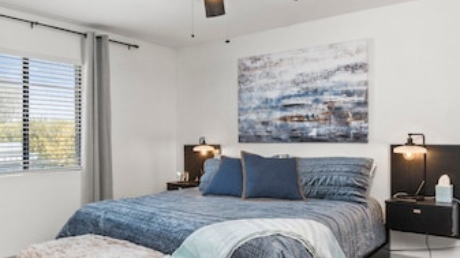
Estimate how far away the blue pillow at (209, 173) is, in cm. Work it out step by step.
Edges: (219, 155), (199, 190)
True size ~ 41.7 cm
Size in pixels = sqrt((219 - 199)**2 + (190 - 155)**2) = 40 px
Focal length ~ 410 px
Distance = focal length * true size / size in pixels = 410 * 41.7 / 40 = 427.4 cm
